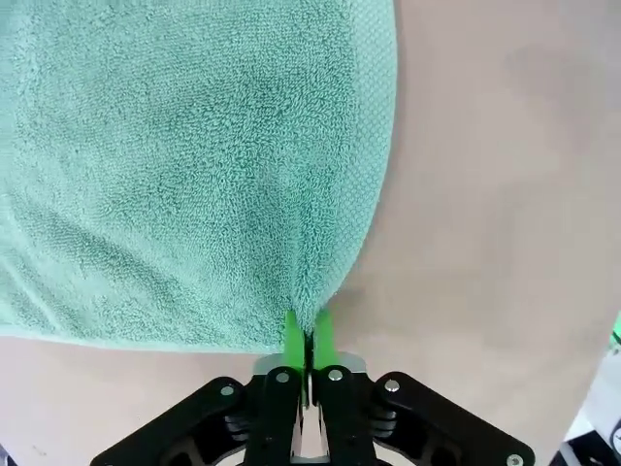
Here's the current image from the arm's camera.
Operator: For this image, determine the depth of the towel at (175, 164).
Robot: 0.137 m or so.
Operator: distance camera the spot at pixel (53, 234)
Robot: Depth: 0.149 m.
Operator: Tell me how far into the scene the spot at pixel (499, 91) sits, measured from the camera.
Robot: About 0.129 m from the camera.
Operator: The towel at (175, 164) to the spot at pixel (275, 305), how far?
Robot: About 0.075 m apart.
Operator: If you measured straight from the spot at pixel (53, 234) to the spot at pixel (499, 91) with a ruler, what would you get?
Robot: roughly 0.225 m
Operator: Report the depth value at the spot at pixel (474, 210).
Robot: That's 0.147 m.
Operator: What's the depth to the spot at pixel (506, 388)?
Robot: The spot at pixel (506, 388) sits about 0.182 m away.
